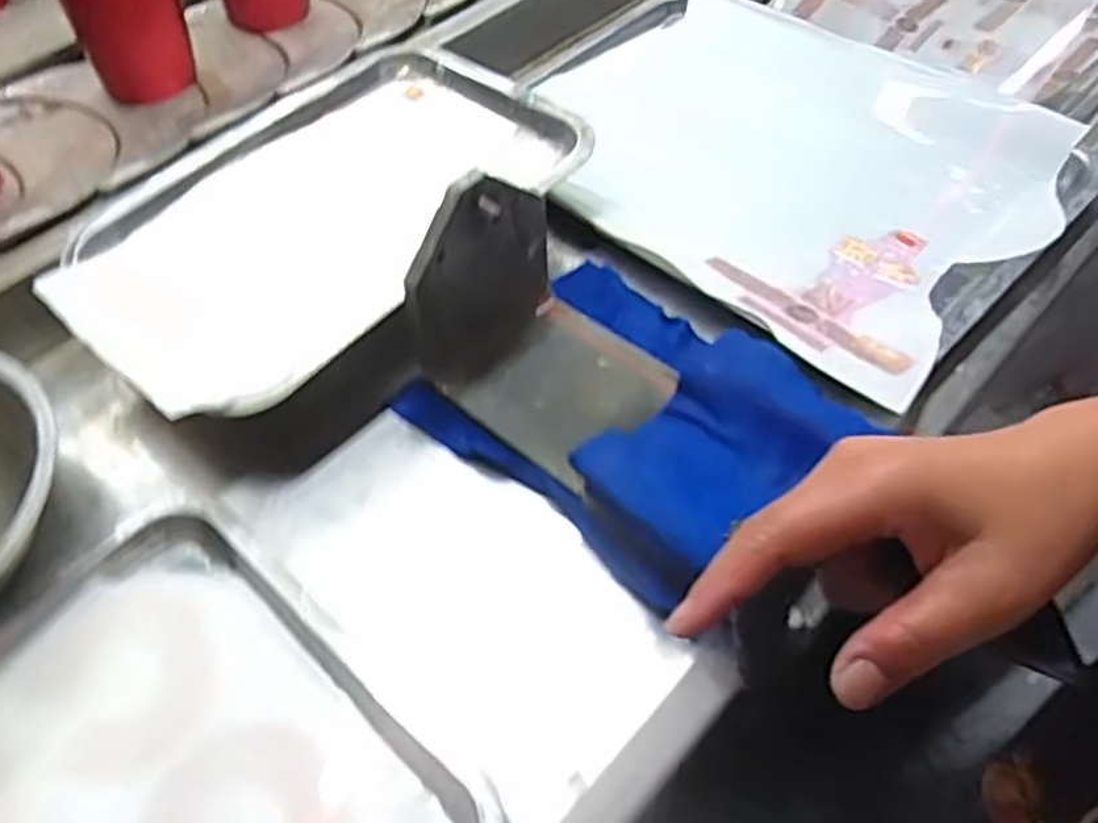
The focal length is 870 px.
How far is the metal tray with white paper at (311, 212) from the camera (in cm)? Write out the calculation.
Endpoints: (111, 371), (488, 71)
Actual span: about 30.3 cm
Span in pixels = sqrt((488 - 111)^2 + (371 - 71)^2) = 482 px
Distance from the camera = focal length * actual span / span in pixels = 870 * 30.3 / 482 = 54.7 cm
